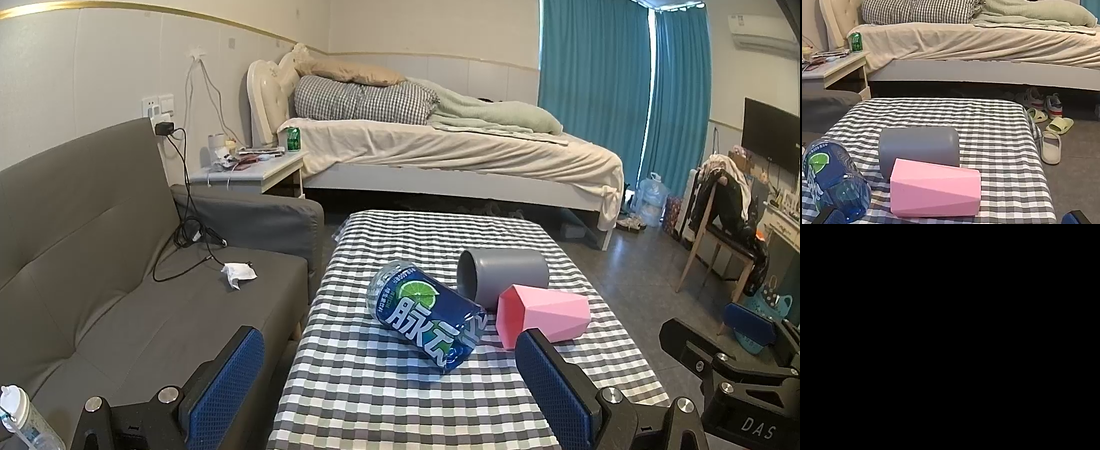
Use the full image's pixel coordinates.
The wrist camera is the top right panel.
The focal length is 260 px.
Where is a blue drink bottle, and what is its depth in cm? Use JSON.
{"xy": [836, 184], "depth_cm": 25.5}
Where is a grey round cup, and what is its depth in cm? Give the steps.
Location: (919, 148)
Endpoints: (878, 155), (959, 148)
Span in the image = sqrt((959 - 878)^2 + (155 - 148)^2) = 81 px
Actual span: about 10.2 cm
Distance = focal length * actual span / span in the image = 260 * 10.2 / 81 = 32.7 cm
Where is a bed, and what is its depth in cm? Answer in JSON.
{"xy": [996, 49], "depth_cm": 144.6}
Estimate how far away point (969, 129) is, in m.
0.483
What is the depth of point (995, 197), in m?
0.320
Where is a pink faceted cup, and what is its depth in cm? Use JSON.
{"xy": [935, 193], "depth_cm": 26.5}
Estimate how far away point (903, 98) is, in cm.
62.2
